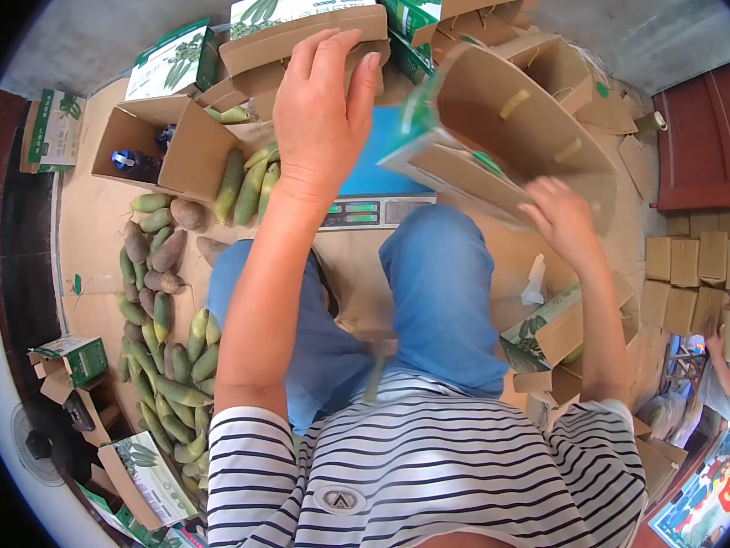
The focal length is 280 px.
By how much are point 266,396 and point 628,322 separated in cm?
88.4

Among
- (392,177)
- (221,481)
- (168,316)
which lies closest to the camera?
(221,481)

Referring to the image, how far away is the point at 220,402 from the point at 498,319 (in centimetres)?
77.7

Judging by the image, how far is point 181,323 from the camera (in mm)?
771

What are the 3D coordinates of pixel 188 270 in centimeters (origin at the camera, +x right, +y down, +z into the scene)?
(-55.5, -0.7, 75.7)

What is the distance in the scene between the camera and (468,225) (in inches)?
12.67

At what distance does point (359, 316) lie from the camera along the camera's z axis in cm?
76.1

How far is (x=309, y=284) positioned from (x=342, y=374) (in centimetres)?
15.5

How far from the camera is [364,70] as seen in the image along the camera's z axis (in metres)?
0.161

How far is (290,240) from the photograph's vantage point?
21.1cm

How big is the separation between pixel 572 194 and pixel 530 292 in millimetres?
574

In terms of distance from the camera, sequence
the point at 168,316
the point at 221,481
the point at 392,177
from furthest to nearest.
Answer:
1. the point at 168,316
2. the point at 392,177
3. the point at 221,481

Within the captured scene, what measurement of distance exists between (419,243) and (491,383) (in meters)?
0.271

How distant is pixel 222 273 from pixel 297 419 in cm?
25.1

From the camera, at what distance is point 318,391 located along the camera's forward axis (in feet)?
1.181

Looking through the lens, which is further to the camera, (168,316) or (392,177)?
(168,316)

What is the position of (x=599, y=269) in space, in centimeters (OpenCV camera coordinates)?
(27.4, -0.4, 24.4)

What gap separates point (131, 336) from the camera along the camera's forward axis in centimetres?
71.2

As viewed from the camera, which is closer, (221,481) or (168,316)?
(221,481)

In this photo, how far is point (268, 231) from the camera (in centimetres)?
21.7

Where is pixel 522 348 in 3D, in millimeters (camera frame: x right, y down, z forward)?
(400, 195, 620)

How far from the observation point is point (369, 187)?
62.1cm
